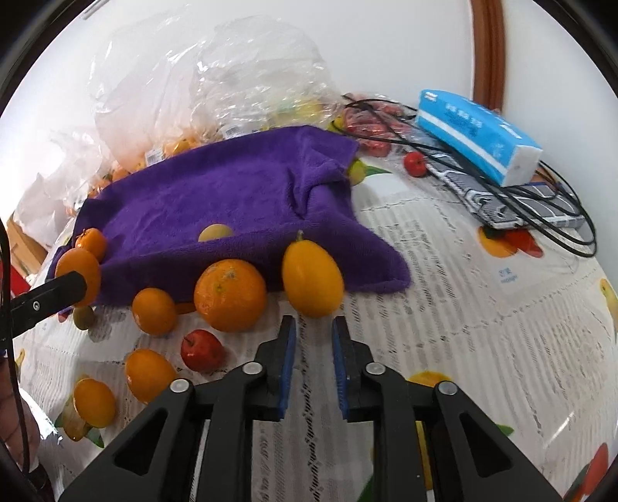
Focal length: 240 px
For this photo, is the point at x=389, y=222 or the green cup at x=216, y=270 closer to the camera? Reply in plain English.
This photo doesn't show any green cup.
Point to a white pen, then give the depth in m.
I can't find the white pen in this picture.
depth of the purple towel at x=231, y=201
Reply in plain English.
Somewhere near 0.220 meters.
